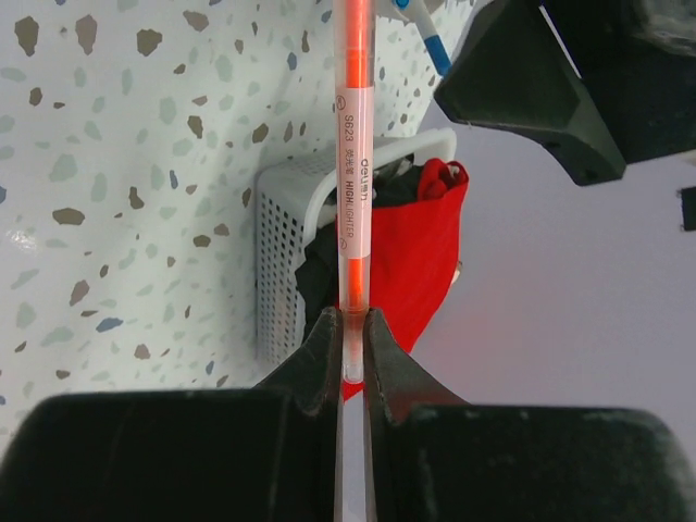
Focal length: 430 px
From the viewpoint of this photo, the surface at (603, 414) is 0.033 m away.
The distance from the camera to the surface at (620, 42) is 0.168 m.
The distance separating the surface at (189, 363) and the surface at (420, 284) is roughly 0.259 m.
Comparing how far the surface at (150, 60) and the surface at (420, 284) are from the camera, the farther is the surface at (420, 284).
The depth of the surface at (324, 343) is 0.110 m.
